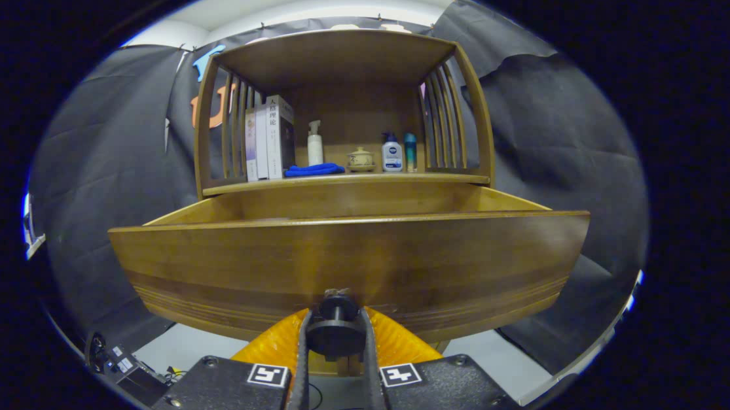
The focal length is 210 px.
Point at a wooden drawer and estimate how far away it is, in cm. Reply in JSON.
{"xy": [347, 256], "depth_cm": 14.0}
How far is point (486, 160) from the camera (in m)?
0.30
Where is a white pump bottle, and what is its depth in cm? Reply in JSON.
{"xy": [315, 144], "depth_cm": 58.8}
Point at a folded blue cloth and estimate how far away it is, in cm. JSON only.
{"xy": [313, 170], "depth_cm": 52.2}
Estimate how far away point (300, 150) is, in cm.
63.7
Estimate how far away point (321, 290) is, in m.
0.15
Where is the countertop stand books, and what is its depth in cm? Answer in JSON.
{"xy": [273, 138], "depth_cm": 48.0}
